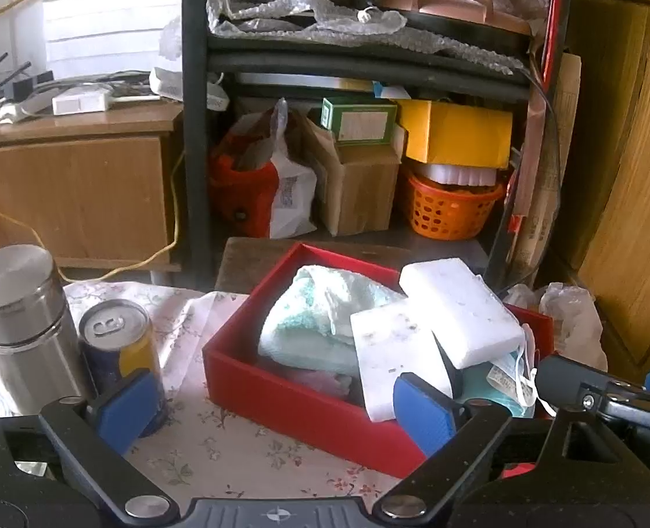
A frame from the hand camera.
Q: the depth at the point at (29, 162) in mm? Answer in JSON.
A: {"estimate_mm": 592}
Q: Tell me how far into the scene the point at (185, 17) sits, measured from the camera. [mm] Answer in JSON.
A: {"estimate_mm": 503}
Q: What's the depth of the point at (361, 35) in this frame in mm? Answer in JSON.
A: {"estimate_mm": 538}
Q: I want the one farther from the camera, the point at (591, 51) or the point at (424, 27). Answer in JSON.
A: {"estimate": "point at (591, 51)"}
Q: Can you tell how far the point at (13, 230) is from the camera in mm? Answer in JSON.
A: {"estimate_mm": 655}
